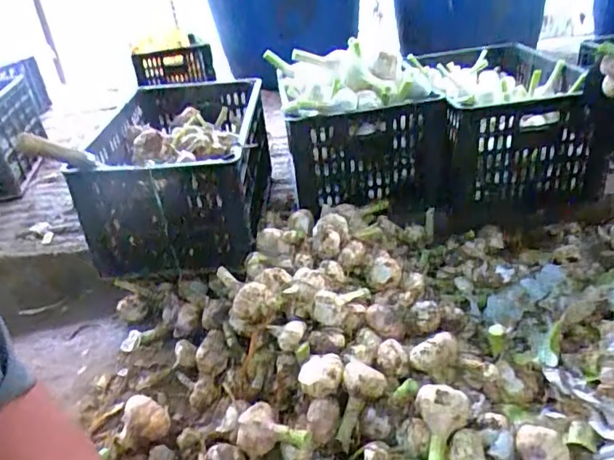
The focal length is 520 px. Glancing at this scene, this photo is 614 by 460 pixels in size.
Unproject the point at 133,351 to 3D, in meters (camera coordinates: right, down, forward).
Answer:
(-0.310, 0.217, 0.919)

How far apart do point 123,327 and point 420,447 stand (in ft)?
2.003

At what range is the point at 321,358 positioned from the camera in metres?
0.695

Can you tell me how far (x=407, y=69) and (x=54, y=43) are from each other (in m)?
2.151

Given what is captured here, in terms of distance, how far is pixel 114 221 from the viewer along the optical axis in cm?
90.5

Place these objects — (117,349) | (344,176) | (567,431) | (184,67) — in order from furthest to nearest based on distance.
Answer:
(184,67) > (344,176) > (117,349) > (567,431)

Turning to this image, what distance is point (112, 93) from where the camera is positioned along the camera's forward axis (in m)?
2.321

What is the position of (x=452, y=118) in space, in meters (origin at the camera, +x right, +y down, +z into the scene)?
(0.280, -0.214, 0.991)

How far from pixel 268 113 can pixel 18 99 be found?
0.712 m

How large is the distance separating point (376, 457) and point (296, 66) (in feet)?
2.693

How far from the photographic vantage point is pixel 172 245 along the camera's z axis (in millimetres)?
985

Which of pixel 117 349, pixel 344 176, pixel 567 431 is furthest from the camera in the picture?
pixel 344 176

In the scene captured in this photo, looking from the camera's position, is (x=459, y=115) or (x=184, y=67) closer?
(x=459, y=115)

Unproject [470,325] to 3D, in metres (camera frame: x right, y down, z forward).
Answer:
(0.257, 0.150, 0.809)

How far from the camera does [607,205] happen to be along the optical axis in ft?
3.651

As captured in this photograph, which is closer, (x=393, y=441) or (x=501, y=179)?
(x=393, y=441)

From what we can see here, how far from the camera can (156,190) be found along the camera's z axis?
0.886m

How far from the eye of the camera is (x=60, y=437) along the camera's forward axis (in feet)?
1.211

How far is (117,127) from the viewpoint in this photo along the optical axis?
3.623 ft

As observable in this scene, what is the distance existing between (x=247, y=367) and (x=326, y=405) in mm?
157

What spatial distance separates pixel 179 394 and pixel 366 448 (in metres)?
0.328

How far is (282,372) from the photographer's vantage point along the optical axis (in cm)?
74.6

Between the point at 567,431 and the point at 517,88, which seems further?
the point at 517,88
